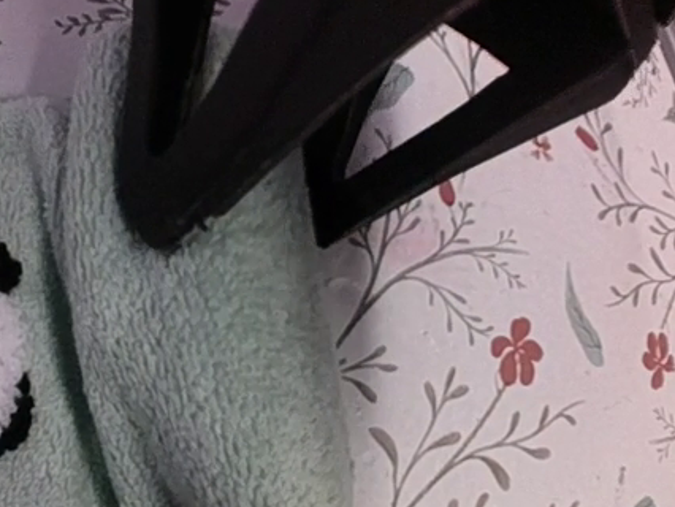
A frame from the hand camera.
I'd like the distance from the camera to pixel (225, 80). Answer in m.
about 0.065 meters

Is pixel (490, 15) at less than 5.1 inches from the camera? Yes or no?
yes

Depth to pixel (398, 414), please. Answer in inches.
about 4.9 inches

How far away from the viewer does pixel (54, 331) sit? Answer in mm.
about 93 millimeters

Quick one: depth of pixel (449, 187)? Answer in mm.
about 149 millimeters

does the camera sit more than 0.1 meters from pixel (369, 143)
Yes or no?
yes

